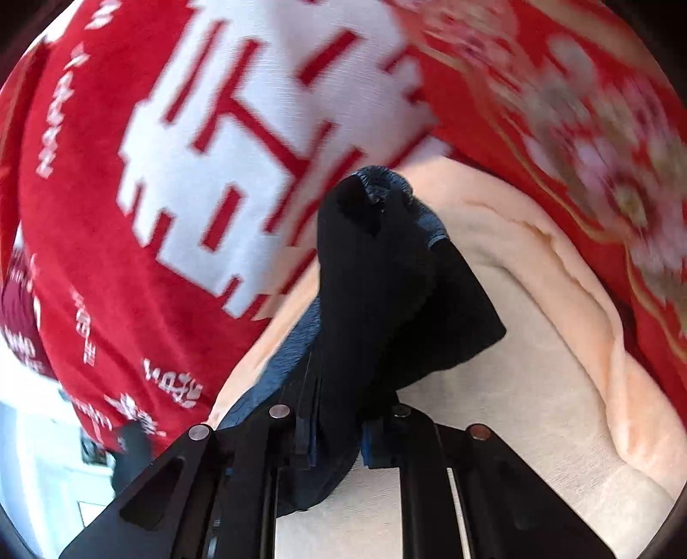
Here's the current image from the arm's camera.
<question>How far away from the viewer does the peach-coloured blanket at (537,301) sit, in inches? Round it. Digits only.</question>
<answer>5</answer>
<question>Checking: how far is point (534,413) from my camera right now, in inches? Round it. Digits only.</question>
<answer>4</answer>
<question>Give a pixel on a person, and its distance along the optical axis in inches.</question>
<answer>Not in frame</answer>
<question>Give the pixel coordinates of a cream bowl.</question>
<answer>Not visible</answer>
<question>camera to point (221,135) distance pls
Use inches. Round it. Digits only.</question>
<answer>7</answer>
